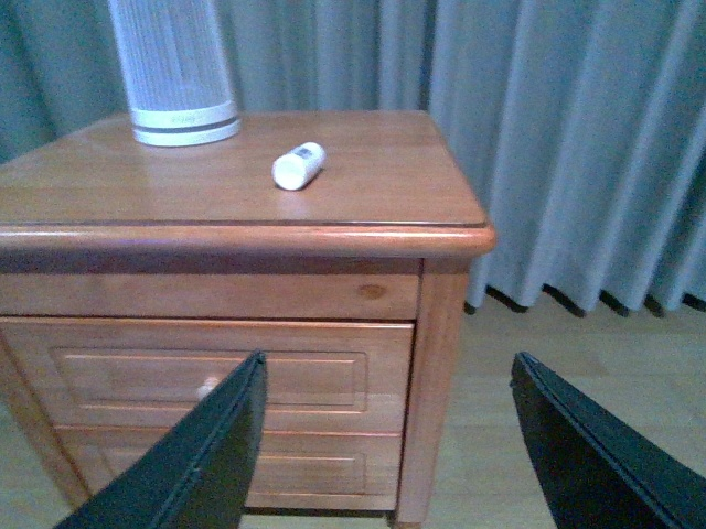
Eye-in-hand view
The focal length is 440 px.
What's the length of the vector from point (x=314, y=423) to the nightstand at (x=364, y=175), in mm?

Approx. 257 millimetres.

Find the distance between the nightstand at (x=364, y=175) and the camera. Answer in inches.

Approx. 16.3 inches.

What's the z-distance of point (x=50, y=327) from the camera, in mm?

Approx. 395 millimetres.

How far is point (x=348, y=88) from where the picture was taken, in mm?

Approx. 833 millimetres.

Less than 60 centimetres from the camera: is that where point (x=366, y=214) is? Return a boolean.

True

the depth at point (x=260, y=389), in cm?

Approx. 9.2 centimetres.

